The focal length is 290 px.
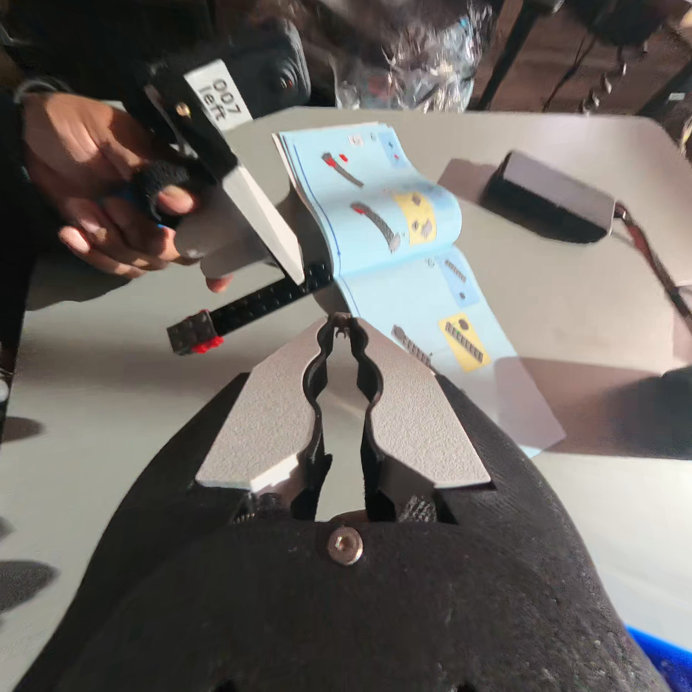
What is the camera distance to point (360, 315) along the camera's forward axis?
0.789 ft

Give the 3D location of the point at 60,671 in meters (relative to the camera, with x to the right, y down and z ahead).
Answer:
(-0.039, 0.045, 0.040)

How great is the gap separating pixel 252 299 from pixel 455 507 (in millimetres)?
141

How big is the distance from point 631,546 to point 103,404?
0.387 meters

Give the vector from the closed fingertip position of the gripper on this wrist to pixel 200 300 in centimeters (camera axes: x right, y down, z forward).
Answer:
(-11.4, -2.1, 7.8)

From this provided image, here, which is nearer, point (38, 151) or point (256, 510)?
point (256, 510)

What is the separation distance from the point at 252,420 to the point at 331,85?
809 mm

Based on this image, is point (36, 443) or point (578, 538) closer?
point (578, 538)

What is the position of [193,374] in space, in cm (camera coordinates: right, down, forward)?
(-11.1, 2.1, 21.0)

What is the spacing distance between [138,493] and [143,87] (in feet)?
0.768

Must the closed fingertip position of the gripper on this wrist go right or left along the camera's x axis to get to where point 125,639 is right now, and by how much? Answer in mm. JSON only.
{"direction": "left", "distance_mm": 29}

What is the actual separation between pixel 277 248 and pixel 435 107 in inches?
30.25

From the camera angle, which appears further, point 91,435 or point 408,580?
point 91,435

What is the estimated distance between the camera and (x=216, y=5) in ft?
5.657

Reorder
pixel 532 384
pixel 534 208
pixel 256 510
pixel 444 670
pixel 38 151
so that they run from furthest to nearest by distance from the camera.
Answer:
pixel 534 208 > pixel 532 384 > pixel 38 151 > pixel 256 510 > pixel 444 670

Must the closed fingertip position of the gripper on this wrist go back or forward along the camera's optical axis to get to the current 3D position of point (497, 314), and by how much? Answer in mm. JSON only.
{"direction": "forward", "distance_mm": 115}

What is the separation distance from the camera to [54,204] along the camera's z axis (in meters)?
0.180

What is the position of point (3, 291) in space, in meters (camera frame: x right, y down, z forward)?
(-0.254, -0.041, 0.215)

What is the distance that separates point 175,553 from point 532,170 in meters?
0.415

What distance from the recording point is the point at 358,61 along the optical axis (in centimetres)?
59.8

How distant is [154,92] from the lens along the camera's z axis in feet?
0.544

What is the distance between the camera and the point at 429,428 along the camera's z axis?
0.078 metres

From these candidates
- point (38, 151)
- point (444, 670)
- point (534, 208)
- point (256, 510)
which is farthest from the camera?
point (534, 208)

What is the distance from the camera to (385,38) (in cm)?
58.2

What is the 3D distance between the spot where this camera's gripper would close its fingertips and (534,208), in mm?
289

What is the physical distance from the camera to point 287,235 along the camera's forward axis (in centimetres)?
16.0

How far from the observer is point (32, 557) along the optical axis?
162mm
